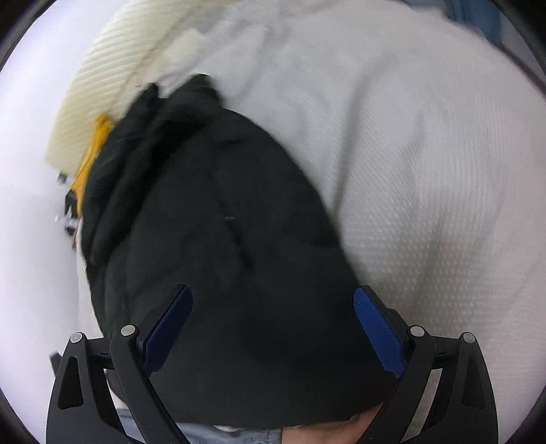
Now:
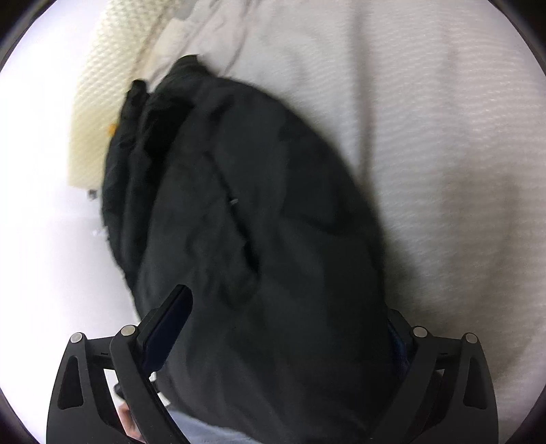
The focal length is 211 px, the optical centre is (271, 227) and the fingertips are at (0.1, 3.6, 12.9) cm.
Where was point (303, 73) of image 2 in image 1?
[303, 129]
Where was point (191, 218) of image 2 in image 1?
[185, 224]
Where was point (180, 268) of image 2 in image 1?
[163, 267]
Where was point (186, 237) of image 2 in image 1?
[177, 239]
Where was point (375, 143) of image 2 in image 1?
[346, 196]
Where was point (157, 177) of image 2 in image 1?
[149, 181]
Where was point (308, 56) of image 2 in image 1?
[311, 116]
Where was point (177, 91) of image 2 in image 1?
[193, 109]
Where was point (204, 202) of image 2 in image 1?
[201, 213]
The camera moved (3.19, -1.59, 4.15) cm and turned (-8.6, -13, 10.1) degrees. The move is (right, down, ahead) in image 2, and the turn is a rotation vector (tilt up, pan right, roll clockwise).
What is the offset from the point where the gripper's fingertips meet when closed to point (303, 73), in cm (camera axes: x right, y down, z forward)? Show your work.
Same point in image 1: (303, 129)
Lens distortion: too large to triangulate
Depth ≈ 14.3 cm
Right of the camera ≈ 2.7 cm
Down from the camera ≈ -13.2 cm
From the fingertips = (right, down, depth) - fingertips = (2.7, -13.2, 14.3) - (0.1, 3.6, 12.9) = (2.6, -16.8, 1.4) cm
Between the fingers? no
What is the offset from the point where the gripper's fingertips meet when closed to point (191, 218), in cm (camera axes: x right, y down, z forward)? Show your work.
Same point in image 1: (185, 224)
Lens distortion: small
Without the rotation = (185, 224) rotated by (8.6, 13, -10.1) degrees = (234, 204)
Parallax in x = 234 - 191 = 43 px
Pixels from centre = 234 - 271 = -37 px
Depth = (focal length * move right - pixels from centre * move ahead) / parallax = (211 * 3.19 - (-37) * 4.15) / 43 = (673.09 - (-153.55)) / 43 = 826.64 / 43 = 19.2 cm
Right of the camera ≈ -7.7 cm
Down from the camera ≈ -0.9 cm
From the fingertips = (right, down, depth) - fingertips = (-7.7, -0.9, 19.2) - (0.1, 3.6, 12.9) = (-7.8, -4.5, 6.3) cm
Between the fingers? no
